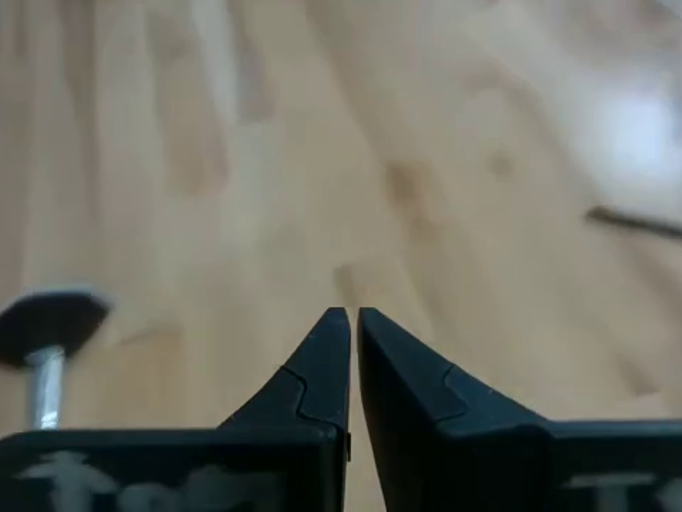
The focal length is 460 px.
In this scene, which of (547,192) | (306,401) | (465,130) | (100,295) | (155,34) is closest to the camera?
(306,401)

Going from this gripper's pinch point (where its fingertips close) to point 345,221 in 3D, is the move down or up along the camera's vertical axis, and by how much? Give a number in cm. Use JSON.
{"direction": "up", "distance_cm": 3.9}

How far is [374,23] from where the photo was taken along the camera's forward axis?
38.4 centimetres

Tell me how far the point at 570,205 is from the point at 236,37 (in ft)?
0.934

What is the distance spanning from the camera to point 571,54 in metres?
0.362

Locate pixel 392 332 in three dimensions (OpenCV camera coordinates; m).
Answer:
(0.010, 0.015, 0.091)

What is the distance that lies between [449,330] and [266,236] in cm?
11.8

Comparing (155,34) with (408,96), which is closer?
(408,96)

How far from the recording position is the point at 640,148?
314 millimetres

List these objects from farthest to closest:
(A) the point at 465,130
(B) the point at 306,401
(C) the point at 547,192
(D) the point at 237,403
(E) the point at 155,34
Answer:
(E) the point at 155,34 > (A) the point at 465,130 > (C) the point at 547,192 > (D) the point at 237,403 > (B) the point at 306,401

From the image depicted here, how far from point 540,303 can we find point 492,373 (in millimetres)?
50

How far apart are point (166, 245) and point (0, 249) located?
10.4 centimetres

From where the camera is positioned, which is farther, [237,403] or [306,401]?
[237,403]

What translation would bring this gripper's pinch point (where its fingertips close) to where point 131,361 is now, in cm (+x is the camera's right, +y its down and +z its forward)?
(-11.5, 3.8, 12.8)

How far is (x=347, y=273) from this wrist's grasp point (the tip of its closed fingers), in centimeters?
15.6

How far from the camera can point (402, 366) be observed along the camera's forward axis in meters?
0.076

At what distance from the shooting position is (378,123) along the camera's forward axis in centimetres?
32.5

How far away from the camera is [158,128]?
0.323 meters

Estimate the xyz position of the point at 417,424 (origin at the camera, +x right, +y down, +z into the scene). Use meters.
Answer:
(0.011, 0.024, 0.067)

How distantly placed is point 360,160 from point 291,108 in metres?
0.069

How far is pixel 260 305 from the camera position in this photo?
0.255 metres

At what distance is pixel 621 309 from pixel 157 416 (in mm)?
249

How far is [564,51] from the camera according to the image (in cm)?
36.4

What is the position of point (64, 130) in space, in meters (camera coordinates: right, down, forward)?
(-0.201, -0.091, 0.323)

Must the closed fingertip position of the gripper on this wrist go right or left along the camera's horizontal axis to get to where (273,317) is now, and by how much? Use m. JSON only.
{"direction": "left", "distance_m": 0.042}

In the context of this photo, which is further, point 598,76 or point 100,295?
point 598,76

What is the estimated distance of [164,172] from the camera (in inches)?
11.92
